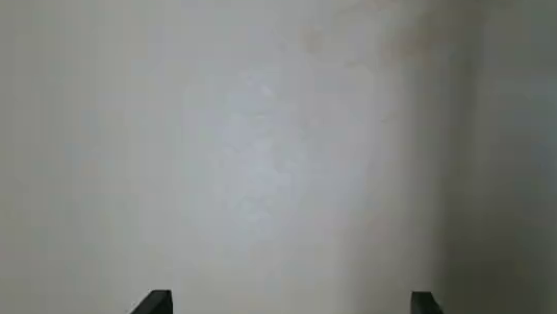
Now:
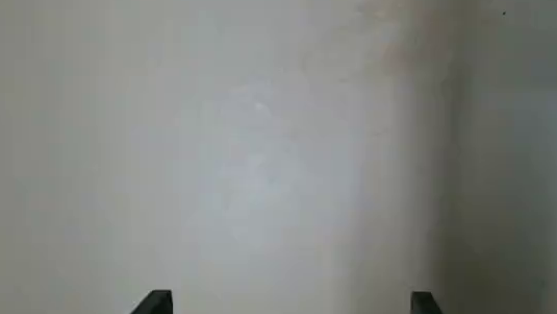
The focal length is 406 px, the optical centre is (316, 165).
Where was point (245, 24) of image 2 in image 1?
[247, 5]
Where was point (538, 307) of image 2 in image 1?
[546, 300]
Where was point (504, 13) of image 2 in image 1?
out of view
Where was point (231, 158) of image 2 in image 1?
[233, 146]
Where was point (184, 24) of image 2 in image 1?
[183, 5]
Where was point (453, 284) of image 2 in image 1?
[460, 276]
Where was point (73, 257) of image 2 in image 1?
[70, 247]
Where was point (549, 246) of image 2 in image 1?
out of view
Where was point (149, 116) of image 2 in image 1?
[147, 102]
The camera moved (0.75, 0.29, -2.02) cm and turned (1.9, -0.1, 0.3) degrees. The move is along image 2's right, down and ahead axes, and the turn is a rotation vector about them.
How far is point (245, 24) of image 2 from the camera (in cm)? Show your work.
In image 1: (247, 5)
Lens distortion: small
Corrected for the turn = (247, 5) rotated by (-1.9, 0.1, -0.3) degrees = (248, 21)
Shift in x = 248 - 245 = 3 px, too small to triangulate
Depth ≈ 54.6 cm
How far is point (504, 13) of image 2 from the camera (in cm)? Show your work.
In image 1: out of view, so can't triangulate
Depth ≈ 52.1 cm
